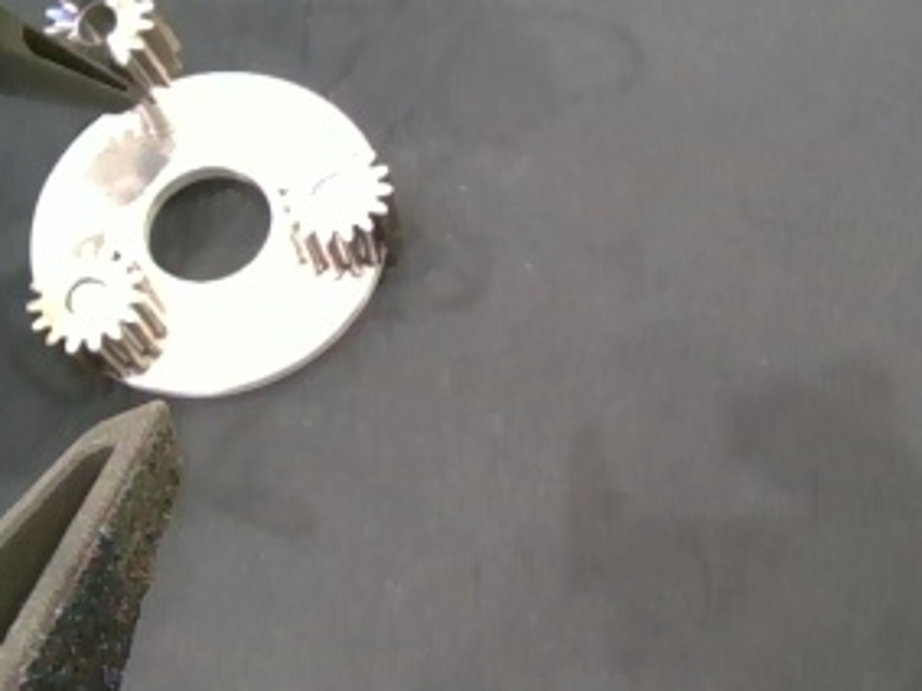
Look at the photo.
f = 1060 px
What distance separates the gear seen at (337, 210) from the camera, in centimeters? 38.6 cm
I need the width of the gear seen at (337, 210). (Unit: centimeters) 3.7 cm
